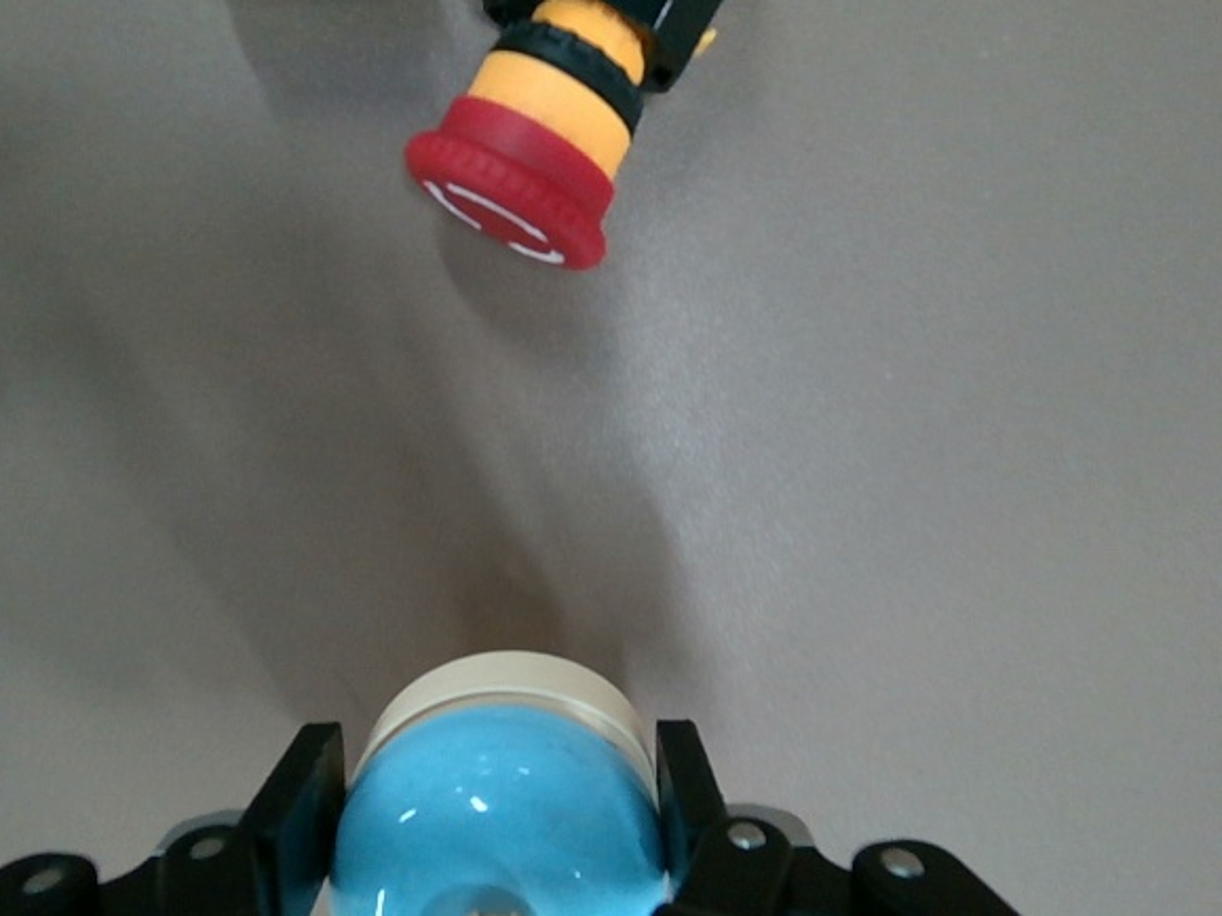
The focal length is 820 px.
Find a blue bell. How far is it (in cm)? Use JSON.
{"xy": [499, 836], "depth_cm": 12.5}
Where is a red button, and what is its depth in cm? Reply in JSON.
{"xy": [528, 163], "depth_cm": 13.2}
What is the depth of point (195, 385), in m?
0.16
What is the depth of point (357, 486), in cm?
16.8
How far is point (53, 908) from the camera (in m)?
0.10
